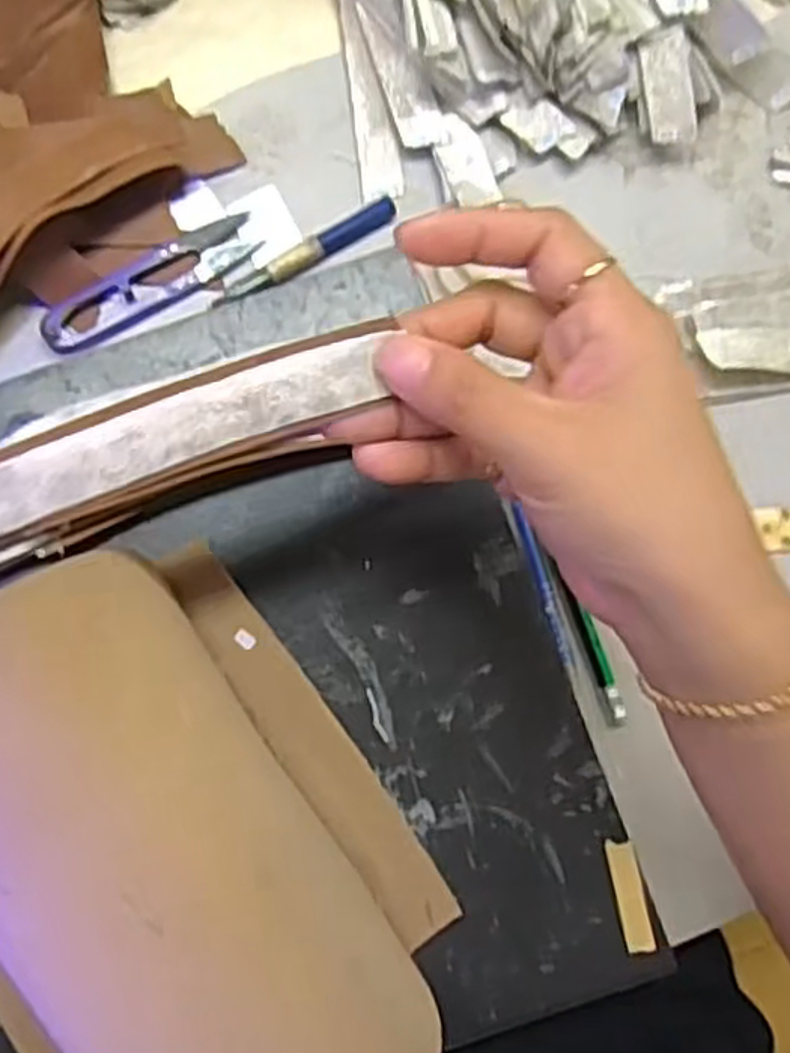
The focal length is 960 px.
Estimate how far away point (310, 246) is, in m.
0.399
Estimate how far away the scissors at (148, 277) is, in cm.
41.1
